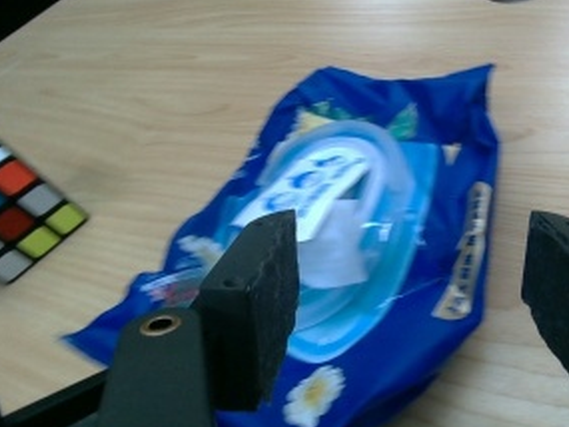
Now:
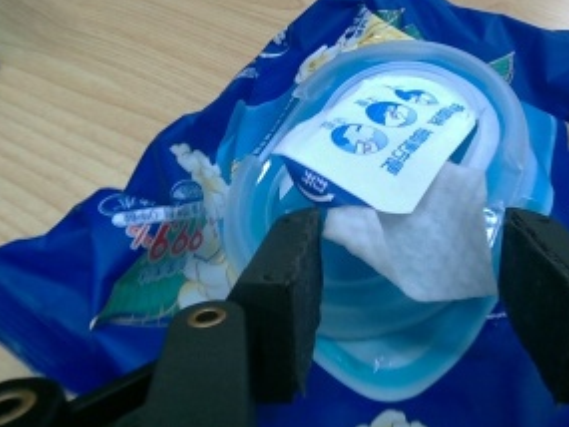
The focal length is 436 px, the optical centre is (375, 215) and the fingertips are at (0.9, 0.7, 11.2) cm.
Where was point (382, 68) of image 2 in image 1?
[310, 148]
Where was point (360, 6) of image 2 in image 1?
[297, 108]
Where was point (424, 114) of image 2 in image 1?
[329, 173]
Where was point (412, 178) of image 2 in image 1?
[313, 218]
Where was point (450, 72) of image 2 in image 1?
[354, 138]
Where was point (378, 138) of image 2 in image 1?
[295, 198]
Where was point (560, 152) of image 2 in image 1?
[442, 168]
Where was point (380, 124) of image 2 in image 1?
[298, 189]
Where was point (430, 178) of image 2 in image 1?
[324, 214]
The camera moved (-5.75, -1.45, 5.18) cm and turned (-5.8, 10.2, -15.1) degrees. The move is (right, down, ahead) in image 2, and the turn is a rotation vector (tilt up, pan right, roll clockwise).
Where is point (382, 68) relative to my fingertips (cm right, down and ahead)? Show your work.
Match in image 1: (310, 148)
Lens distortion: small
Without the rotation = (310, 148) rotated by (5.8, -10.2, 15.1) degrees = (253, 72)
Shift in x = 253 − 382 = -129 px
Pixels from centre = 253 − 375 = -122 px
Depth = (focal length × move right − pixels from centre × move ahead) ÷ shift = (436 × (-5.75) − (-122) × 5.18) ÷ (-129) = (-2507 − (-631.96)) ÷ (-129) = -1875.04 ÷ (-129) = 14.5 cm
Right of the camera = (x − centre x) × depth ÷ focal length = (382 − 375) × 14.5 ÷ 436 = 0.2 cm
Down from the camera = (y − centre y) × depth ÷ focal length = (68 − 215) × 14.5 ÷ 436 = -4.9 cm
From the fingertips = (right, down, depth) − fingertips = (0.2, -4.9, 14.5) − (0.9, 0.7, 11.2) = (-0.7, -5.6, 3.3) cm
Would the fingertips close on that exact spot? no
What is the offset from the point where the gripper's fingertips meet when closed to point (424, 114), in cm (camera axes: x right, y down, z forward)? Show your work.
Match in image 1: (329, 173)
Lens distortion: small
Without the rotation = (329, 173) rotated by (5.8, -10.2, 15.1) degrees = (267, 104)
Shift in x = 267 − 424 = -157 px
Pixels from centre = 267 − 375 = -108 px
Depth = (focal length × move right − pixels from centre × move ahead) ÷ shift = (436 × (-5.75) − (-108) × 5.18) ÷ (-157) = (-2507 − (-559.44)) ÷ (-157) = -1947.56 ÷ (-157) = 12.4 cm
Right of the camera = (x − centre x) × depth ÷ focal length = (424 − 375) × 12.4 ÷ 436 = 1.4 cm
Down from the camera = (y − centre y) × depth ÷ focal length = (114 − 215) × 12.4 ÷ 436 = -2.9 cm
From the fingertips = (right, down, depth) − fingertips = (1.4, -2.9, 12.4) − (0.9, 0.7, 11.2) = (0.5, -3.6, 1.2) cm
Would the fingertips close on that exact spot? no
